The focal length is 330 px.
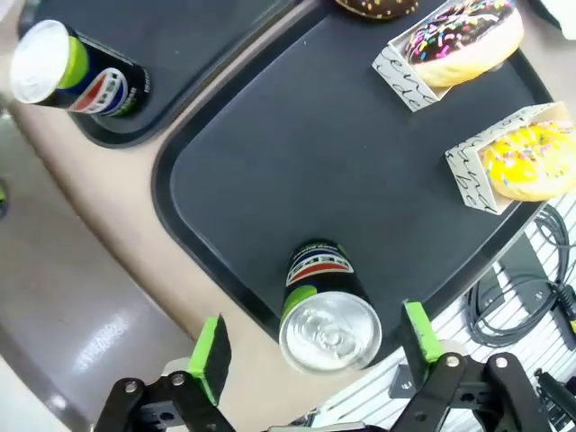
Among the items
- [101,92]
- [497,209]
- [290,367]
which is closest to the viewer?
[101,92]

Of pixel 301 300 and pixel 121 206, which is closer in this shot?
pixel 301 300

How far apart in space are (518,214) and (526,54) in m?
0.16

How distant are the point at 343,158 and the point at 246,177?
0.262ft

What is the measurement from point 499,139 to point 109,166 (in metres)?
0.33

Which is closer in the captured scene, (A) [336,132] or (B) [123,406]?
(B) [123,406]

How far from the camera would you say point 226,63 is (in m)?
0.24

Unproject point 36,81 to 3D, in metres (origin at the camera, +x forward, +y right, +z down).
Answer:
(0.135, -0.145, -0.080)

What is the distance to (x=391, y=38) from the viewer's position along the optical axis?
234 mm

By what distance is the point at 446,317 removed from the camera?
1.447ft

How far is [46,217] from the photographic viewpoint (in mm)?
270

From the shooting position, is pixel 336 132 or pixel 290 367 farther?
pixel 290 367

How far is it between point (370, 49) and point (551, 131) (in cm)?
15.9

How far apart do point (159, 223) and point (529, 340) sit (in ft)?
2.03

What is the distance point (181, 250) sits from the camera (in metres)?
0.28

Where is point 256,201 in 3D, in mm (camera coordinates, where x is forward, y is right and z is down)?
(265, -25, -16)

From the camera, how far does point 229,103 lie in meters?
0.25

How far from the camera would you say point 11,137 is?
25.5 cm

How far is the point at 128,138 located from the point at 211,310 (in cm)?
17.1

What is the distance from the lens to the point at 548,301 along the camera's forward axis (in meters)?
0.42

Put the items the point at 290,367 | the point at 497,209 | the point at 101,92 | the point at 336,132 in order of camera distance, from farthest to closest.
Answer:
the point at 290,367 > the point at 336,132 > the point at 497,209 > the point at 101,92

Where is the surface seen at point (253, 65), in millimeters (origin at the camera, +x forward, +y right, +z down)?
(243, -28, -126)

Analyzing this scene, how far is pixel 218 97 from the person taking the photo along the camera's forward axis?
0.25m
